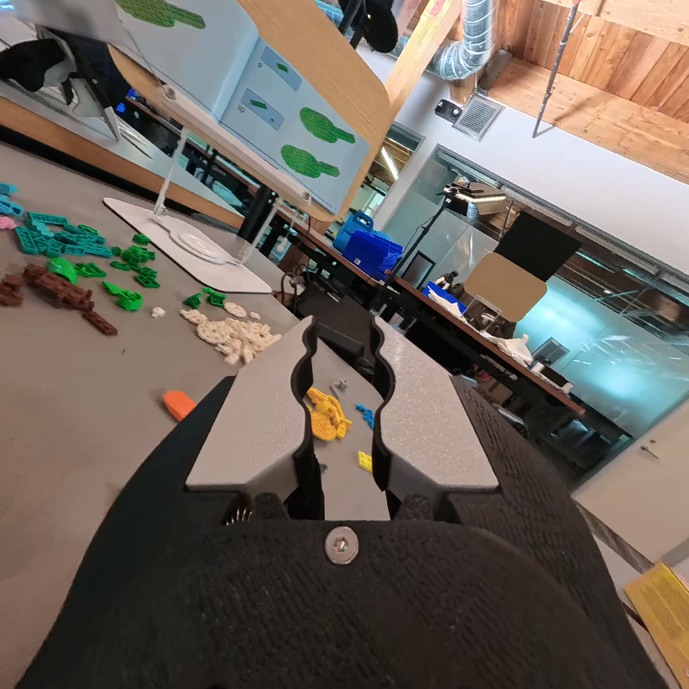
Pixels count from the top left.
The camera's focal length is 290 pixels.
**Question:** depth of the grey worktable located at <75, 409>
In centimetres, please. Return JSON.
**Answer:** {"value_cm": 15.4}

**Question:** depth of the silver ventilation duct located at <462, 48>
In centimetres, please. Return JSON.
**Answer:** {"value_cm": 241.8}

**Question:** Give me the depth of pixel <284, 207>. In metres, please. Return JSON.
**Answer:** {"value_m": 2.339}

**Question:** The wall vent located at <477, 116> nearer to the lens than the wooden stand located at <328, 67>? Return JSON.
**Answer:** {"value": false}

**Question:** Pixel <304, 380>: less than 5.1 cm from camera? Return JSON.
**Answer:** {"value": false}

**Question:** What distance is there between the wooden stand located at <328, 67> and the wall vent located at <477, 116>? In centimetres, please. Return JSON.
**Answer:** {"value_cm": 403.8}

